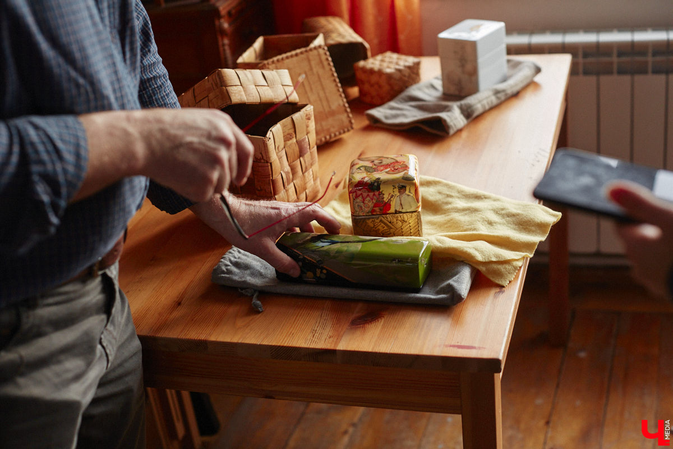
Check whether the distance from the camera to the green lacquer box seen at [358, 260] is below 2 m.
yes
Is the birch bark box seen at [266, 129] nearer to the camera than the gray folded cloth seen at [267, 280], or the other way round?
the gray folded cloth
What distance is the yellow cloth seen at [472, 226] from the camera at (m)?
roughly 1.3 m
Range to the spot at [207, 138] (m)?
roughly 1.0 m
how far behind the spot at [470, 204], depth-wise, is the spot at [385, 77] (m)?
roughly 0.4 m
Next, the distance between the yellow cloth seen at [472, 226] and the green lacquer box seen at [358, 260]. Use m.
roughly 0.2 m
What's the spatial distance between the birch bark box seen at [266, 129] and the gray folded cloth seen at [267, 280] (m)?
roughly 0.3 m
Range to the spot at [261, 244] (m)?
roughly 1.2 m
